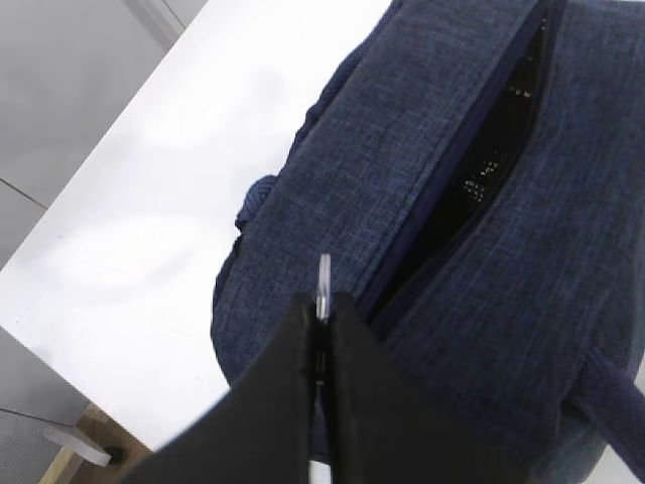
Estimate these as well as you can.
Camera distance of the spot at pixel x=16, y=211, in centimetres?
102.1 cm
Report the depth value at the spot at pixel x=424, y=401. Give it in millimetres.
75 mm
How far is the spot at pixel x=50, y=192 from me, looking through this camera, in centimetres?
105.5 cm
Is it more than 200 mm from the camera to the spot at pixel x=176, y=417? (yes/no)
yes
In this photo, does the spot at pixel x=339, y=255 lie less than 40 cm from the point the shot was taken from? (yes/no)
yes
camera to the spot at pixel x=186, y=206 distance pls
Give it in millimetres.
511 mm
